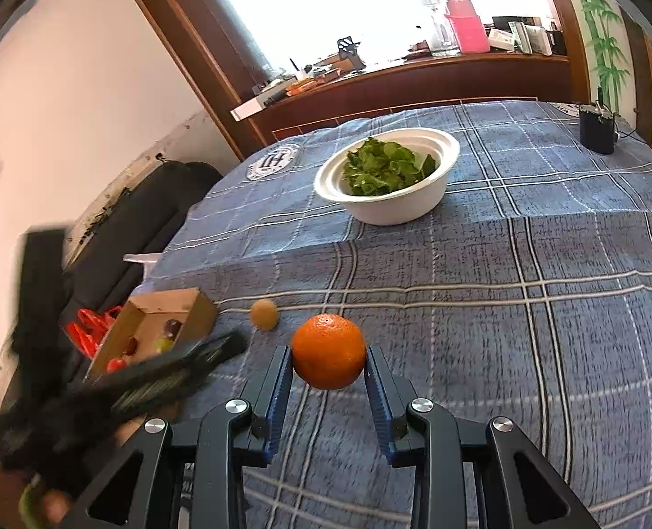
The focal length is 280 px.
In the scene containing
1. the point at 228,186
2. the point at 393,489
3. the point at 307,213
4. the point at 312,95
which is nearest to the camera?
the point at 393,489

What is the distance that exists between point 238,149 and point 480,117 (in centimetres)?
127.9

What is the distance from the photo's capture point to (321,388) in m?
0.110

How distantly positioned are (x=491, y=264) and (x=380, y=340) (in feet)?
0.338

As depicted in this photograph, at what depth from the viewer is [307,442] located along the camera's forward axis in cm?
15.0

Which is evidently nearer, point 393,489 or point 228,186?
point 393,489

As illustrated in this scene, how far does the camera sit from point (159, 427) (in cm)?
5.8

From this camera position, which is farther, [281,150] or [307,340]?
[281,150]

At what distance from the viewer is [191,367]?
0.354ft

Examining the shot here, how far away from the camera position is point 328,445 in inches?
5.69

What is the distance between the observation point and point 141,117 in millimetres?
1112

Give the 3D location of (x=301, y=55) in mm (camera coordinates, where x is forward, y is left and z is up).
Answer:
(823, 91, 794)

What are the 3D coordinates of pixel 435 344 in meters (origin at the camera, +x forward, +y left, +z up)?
(0.163, -0.071, -0.051)

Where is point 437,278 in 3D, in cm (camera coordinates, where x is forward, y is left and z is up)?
(19.8, -8.4, -1.0)

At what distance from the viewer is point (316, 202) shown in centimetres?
35.9

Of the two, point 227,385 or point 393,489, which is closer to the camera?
point 393,489

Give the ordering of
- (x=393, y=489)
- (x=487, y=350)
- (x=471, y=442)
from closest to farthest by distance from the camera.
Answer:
(x=471, y=442) → (x=393, y=489) → (x=487, y=350)

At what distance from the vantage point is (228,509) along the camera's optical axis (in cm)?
3.6

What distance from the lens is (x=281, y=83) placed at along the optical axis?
90.4cm

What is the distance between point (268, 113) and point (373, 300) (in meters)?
1.018

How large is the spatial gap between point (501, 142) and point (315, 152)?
1.078 ft

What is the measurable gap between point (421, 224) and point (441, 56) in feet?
1.852

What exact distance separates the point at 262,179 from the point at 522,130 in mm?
459
